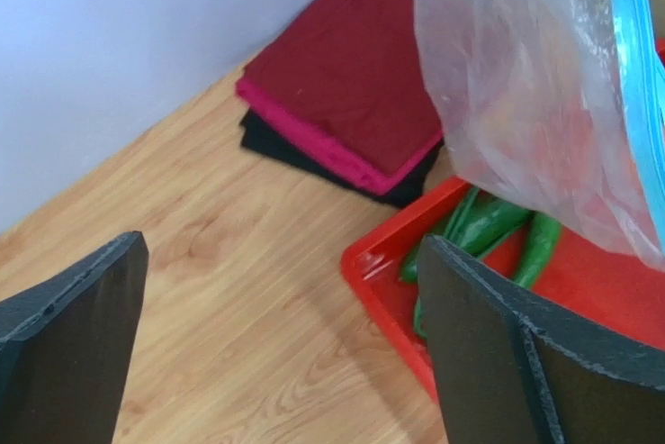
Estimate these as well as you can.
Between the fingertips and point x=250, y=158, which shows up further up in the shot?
Point x=250, y=158
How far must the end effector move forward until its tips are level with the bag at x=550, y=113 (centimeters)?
Roughly 12.9 centimeters
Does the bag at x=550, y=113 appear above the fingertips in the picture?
Yes
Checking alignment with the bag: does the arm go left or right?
Right
